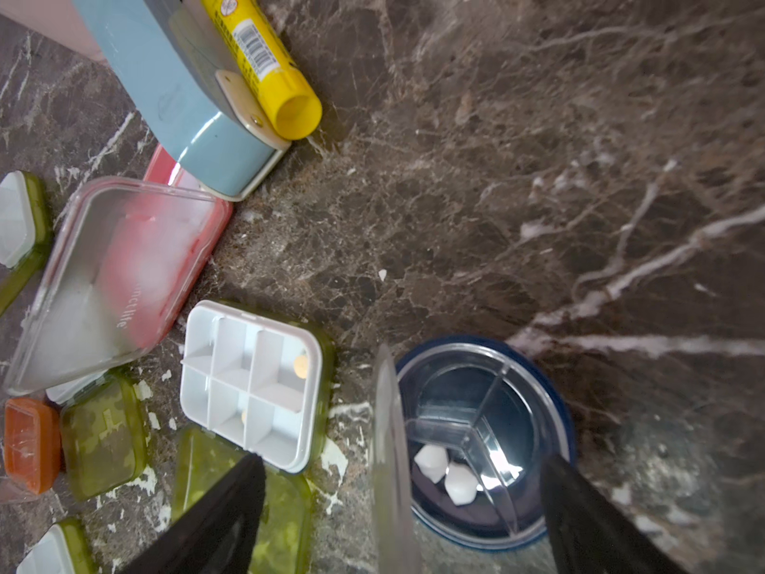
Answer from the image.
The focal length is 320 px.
Input: If someone denied that the orange pillbox seen at (30, 443) is nearer the camera than the round dark-blue pillbox seen at (485, 443), would they be right or wrong?
Output: right
Input: Tallying items from right to left across the image, does the orange pillbox seen at (30, 443) get tallied before the round dark-blue pillbox seen at (485, 443)?
Output: no
Input: In a nearest-first ordering of the round dark-blue pillbox seen at (485, 443) and the orange pillbox seen at (30, 443) by distance from the camera, would placing the orange pillbox seen at (30, 443) first be wrong or correct?
Output: wrong
